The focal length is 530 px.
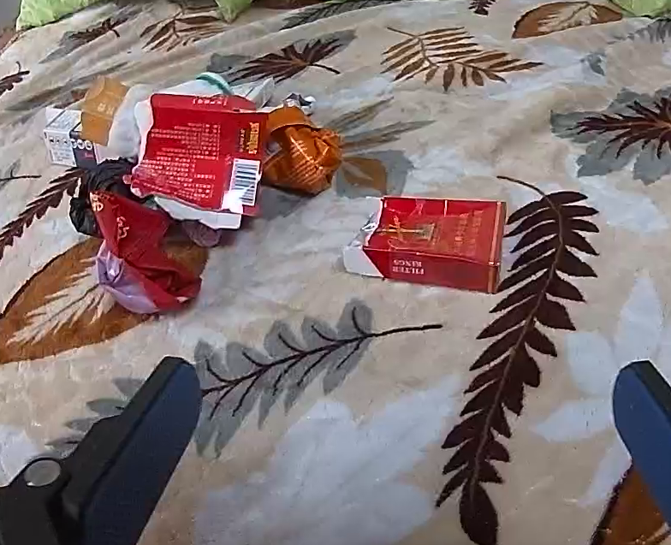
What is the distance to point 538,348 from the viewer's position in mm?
251

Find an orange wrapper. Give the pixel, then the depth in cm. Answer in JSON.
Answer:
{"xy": [300, 156], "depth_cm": 34.2}

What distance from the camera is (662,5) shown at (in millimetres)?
492

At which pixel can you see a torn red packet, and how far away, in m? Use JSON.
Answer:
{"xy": [198, 156], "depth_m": 0.330}

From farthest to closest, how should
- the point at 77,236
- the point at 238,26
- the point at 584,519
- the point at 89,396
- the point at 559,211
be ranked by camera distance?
the point at 238,26 > the point at 77,236 > the point at 559,211 > the point at 89,396 > the point at 584,519

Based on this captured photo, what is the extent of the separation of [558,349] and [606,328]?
0.100ft

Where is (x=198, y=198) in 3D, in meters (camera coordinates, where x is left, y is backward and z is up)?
(0.087, -0.325, 0.045)

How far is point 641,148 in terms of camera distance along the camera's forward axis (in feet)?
1.142

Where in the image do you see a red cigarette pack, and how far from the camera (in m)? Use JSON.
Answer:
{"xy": [433, 242], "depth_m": 0.289}

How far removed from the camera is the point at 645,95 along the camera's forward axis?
39.5 cm

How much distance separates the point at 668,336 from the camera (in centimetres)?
23.7

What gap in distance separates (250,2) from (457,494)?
2.054 ft

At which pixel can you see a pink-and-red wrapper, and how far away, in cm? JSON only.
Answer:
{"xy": [142, 255], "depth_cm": 28.3}

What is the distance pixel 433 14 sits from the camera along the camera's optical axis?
0.566m

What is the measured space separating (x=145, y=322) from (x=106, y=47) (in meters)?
0.492

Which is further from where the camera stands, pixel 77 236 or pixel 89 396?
pixel 77 236

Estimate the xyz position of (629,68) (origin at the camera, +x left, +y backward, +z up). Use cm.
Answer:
(-28.4, -42.5, 19.6)

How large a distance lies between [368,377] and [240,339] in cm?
7.4

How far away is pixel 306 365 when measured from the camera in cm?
26.8

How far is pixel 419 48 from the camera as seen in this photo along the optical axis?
50.6 centimetres

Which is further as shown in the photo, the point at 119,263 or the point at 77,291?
the point at 77,291
